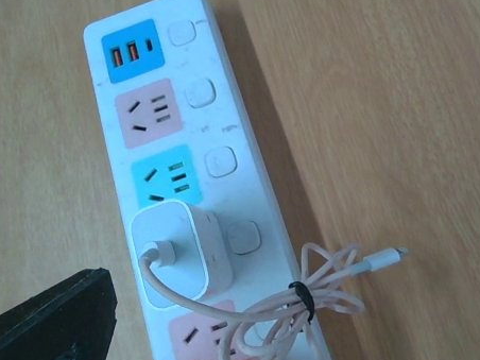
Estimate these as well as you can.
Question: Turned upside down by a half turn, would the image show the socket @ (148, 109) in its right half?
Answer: yes

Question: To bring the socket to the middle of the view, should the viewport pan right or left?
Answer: left

